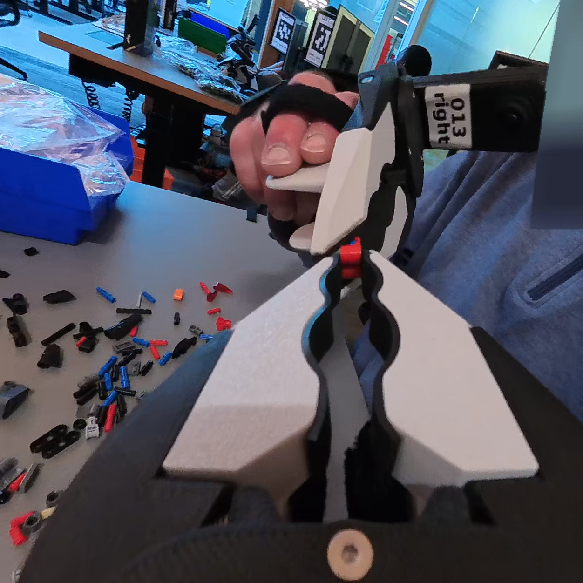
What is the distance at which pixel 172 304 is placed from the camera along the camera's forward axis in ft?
1.481

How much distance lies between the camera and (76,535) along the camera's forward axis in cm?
6.1

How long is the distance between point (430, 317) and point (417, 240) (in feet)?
1.214

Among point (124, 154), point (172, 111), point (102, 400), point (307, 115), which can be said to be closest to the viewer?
point (307, 115)

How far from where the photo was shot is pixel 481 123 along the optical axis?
0.701 feet

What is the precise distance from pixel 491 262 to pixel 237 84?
70.05 inches

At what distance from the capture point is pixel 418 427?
0.218 ft

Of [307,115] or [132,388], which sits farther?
[132,388]

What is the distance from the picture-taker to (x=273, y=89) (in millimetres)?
204

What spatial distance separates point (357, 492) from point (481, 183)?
326mm

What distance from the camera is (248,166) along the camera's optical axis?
22.8cm

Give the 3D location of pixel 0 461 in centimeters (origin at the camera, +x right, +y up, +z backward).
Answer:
(-18.0, -10.8, -27.4)

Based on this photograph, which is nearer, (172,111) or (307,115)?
(307,115)

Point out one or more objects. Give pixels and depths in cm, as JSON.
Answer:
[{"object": "grey table", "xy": [177, 230], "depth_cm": 58.7}, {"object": "blue bin", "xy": [3, 181], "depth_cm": 43.1}]

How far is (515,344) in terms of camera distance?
27.6 cm

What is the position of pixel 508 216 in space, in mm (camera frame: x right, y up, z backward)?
(207, 72, -326)

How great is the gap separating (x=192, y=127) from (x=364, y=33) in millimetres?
1060

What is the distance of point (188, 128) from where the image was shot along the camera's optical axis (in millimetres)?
2192
